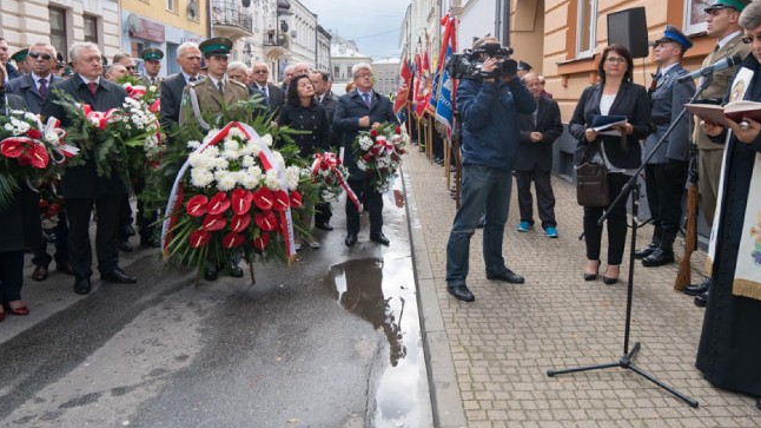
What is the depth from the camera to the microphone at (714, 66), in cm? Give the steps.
Edge pixels: (680, 80), (742, 57)
True size across the view ≈ 36.1 cm
Apparent size = √((742 − 680)² + (80 − 57)²) = 66 px
Focal length ≈ 580 px
Distance = focal length × true size / apparent size = 580 × 36.1 / 66 = 317.2 cm
